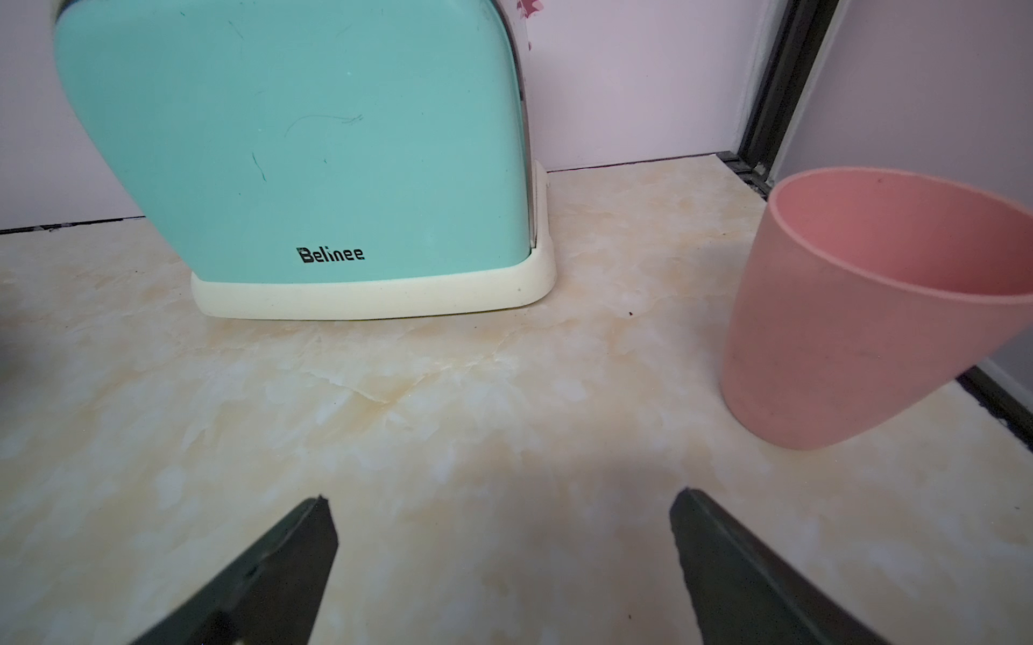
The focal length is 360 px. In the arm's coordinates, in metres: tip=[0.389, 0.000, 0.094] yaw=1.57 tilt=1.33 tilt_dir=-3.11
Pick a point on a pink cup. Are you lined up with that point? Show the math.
Pink cup: pixel (888, 285)
Spot straight below the gripper: (525, 605)
Error right in the image: about 0.119 m
Error up in the image: about 0.050 m
Image right, in the arm's axes = (cos(yaw), sin(yaw)) = (cos(1.57), sin(1.57)) = (0.001, 1.000)
Image up, in the arm's axes = (-sin(yaw), cos(yaw)) = (-1.000, 0.001)
Move = error right * image right + error up * image up = 0.119 * (0.001, 1.000) + 0.050 * (-1.000, 0.001) = (-0.050, 0.119) m
New position = tip + move = (0.389, 0.000) + (-0.050, 0.119) = (0.339, 0.119) m
Length of the move = sqrt((-0.050)^2 + 0.119^2) = 0.129 m
Lined up (within 0.02 m)? 0.129 >= 0.02, so no
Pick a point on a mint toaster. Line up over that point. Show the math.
Mint toaster: pixel (310, 135)
Spot straight below the gripper: (525, 605)
Error right in the image: about -0.101 m
Error up in the image: about 0.161 m
Image right, in the arm's axes = (cos(yaw), sin(yaw)) = (cos(1.57), sin(1.57)) = (0.001, 1.000)
Image up, in the arm's axes = (-sin(yaw), cos(yaw)) = (-1.000, 0.001)
Move = error right * image right + error up * image up = -0.101 * (0.001, 1.000) + 0.161 * (-1.000, 0.001) = (-0.161, -0.101) m
New position = tip + move = (0.389, 0.000) + (-0.161, -0.101) = (0.228, -0.101) m
Length of the move = sqrt((-0.161)^2 + (-0.101)^2) = 0.190 m
Already lined up (within 0.02 m)? 0.190 >= 0.02, so no
